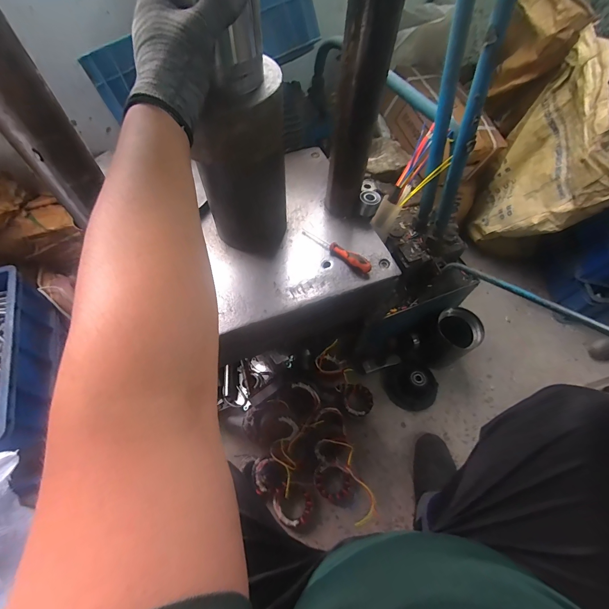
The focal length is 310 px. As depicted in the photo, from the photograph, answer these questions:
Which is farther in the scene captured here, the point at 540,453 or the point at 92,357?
the point at 540,453

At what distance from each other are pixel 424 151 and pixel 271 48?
14.15 inches

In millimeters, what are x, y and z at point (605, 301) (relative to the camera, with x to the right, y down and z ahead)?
(913, -11, 946)

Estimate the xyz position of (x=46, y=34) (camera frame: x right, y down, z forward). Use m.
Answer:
(-0.623, -0.653, 0.755)

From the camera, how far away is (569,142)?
79.9 centimetres

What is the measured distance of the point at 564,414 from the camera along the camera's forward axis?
15.40 inches

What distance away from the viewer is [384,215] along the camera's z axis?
2.138ft

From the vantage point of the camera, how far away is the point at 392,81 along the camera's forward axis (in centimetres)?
62.3

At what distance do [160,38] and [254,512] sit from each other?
0.530 meters

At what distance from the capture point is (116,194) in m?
0.212

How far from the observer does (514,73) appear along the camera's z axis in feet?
2.973

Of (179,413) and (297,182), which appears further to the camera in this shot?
(297,182)

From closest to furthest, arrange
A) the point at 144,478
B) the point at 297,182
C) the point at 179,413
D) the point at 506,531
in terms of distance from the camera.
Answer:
the point at 144,478 → the point at 179,413 → the point at 506,531 → the point at 297,182

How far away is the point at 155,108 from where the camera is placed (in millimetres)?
258

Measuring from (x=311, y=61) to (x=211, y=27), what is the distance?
668mm

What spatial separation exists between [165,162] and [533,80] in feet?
3.617

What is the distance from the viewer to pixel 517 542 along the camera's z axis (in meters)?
0.388

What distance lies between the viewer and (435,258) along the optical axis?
692 millimetres

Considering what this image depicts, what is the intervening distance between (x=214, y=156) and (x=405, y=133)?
2.872ft

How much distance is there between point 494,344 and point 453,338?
24.1 cm

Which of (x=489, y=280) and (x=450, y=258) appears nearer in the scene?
(x=489, y=280)

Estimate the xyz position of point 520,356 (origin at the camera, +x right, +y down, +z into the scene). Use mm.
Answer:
(662, 159, 955)

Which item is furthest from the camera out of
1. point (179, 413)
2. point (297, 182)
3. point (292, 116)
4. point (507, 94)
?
point (507, 94)
